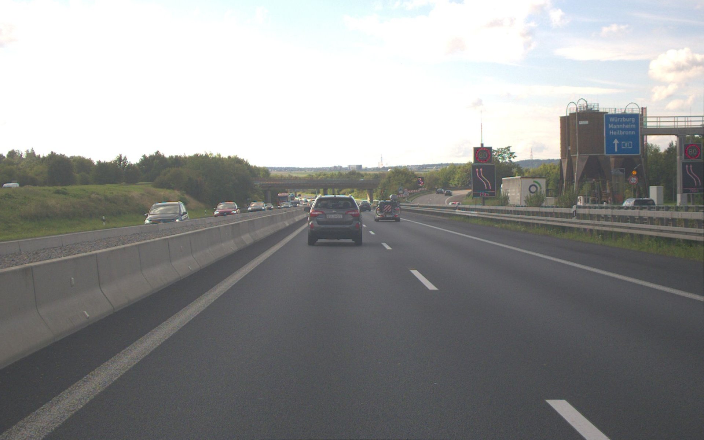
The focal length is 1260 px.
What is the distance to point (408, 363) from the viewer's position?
11.9 meters

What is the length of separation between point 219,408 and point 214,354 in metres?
3.13

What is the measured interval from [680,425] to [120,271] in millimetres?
10366

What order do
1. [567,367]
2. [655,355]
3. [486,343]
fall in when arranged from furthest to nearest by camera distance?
[486,343] > [655,355] > [567,367]

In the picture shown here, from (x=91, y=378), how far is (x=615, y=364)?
4810 millimetres

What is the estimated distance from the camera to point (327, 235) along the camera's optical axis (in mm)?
41465

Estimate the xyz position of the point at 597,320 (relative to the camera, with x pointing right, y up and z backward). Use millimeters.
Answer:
(3165, -1328, -16070)

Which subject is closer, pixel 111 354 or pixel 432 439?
pixel 432 439

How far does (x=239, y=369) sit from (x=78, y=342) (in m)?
2.84

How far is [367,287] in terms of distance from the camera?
22.0 metres

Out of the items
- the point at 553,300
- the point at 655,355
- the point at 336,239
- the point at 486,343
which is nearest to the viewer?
the point at 655,355

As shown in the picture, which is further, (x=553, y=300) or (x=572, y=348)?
(x=553, y=300)

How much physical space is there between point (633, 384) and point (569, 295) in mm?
9452

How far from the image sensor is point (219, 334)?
47.0 ft

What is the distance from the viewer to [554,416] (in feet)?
29.0

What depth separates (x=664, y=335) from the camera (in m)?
14.1

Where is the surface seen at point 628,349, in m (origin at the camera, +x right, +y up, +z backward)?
(2.86, -1.36, -12.88)

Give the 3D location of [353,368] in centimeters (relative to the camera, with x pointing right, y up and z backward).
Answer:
(3, -137, -1134)

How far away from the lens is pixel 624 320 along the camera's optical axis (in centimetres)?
1604

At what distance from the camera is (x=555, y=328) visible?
14.9 m

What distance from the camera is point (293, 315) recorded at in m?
16.4

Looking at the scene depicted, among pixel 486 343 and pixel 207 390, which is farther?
pixel 486 343

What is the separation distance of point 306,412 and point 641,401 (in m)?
2.55
